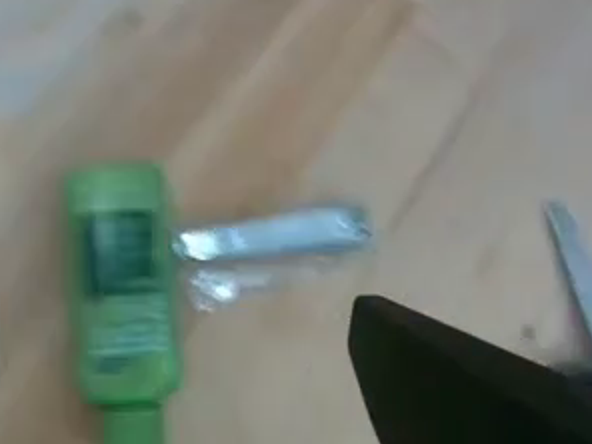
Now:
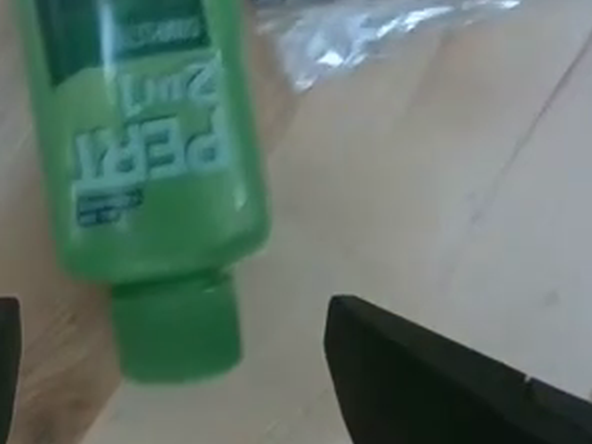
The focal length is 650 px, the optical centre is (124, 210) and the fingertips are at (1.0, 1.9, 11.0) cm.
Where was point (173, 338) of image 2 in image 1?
[133, 434]
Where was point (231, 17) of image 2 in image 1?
[169, 274]
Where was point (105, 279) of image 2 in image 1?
[102, 400]
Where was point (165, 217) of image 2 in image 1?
[135, 371]
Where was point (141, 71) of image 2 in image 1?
[129, 301]
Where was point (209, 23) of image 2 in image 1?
[161, 281]
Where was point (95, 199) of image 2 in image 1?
[105, 359]
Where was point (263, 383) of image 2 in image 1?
out of view
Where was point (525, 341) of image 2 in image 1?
out of view
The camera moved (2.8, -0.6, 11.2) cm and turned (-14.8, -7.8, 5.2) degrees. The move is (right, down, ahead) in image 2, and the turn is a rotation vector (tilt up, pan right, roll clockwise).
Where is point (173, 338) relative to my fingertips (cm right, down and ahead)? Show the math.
Same point in image 1: (133, 434)
Lens distortion: small
With the camera's turn undone = (133, 434) rotated by (14.8, 7.8, -5.2) degrees = (232, 254)
Shift in y = 254 − 338 = -84 px
Pixels from centre = 254 − 210 = 44 px
Depth = (focal length × move down − pixels from centre × move ahead) / shift = (650 × (-0.6) − 44 × 11.2) / (-84) = (-390 − 492.8) / (-84) = -882.8 / (-84) = 10.5 cm
Right of the camera = (x − centre x) × depth / focal length = (173 − 124) × 10.5 / 650 = 0.8 cm
Down from the camera = (y − centre y) × depth / focal length = (338 − 210) × 10.5 / 650 = 2.1 cm
Offset = (right, down, depth) − fingertips = (0.8, 2.1, 10.5) − (1.0, 1.9, 11.0) = (-0.2, 0.2, -0.5) cm
Between the fingers? yes
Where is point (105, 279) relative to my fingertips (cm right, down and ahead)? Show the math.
Same point in image 1: (102, 400)
Lens distortion: small
With the camera's turn undone = (102, 400) rotated by (14.8, 7.8, -5.2) degrees = (199, 225)
Shift in x = 199 − 105 = 94 px
Pixels from centre = 199 − 124 = 75 px
Depth = (focal length × move right − pixels from centre × move ahead) / shift = (650 × 2.8 − 75 × 11.2) / 94 = (1820 − 840) / 94 = 980 / 94 = 10.4 cm
Right of the camera = (x − centre x) × depth / focal length = (105 − 124) × 10.4 / 650 = -0.3 cm
Down from the camera = (y − centre y) × depth / focal length = (279 − 210) × 10.4 / 650 = 1.1 cm
Offset = (right, down, depth) − fingertips = (-0.3, 1.1, 10.4) − (1.0, 1.9, 11.0) = (-1.3, -0.8, -0.6) cm
Between the fingers? yes
